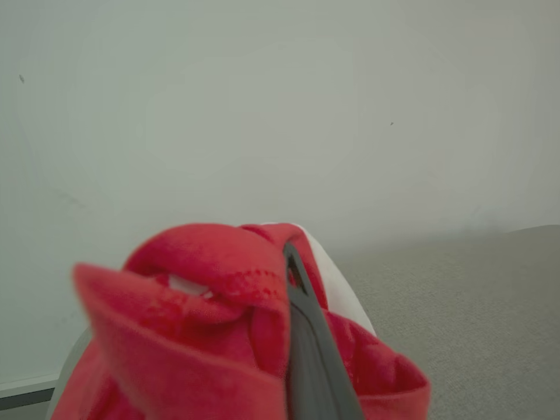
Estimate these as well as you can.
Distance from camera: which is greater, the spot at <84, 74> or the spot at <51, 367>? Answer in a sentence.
Between the spot at <84, 74> and the spot at <51, 367>, the greater distance from the camera belongs to the spot at <51, 367>.
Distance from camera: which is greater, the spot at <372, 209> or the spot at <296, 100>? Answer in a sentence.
Between the spot at <372, 209> and the spot at <296, 100>, the greater distance from the camera belongs to the spot at <372, 209>.
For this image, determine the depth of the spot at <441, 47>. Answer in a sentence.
From where the picture was taken, the spot at <441, 47> is about 0.440m away.
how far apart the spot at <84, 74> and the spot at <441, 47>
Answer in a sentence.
The direct distance between the spot at <84, 74> and the spot at <441, 47> works out to 0.494m.
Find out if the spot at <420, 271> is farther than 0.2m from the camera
yes
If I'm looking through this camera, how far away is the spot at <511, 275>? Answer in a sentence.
The depth of the spot at <511, 275> is 0.391m.
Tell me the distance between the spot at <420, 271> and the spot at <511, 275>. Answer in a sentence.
The distance from the spot at <420, 271> to the spot at <511, 275> is 0.130m.
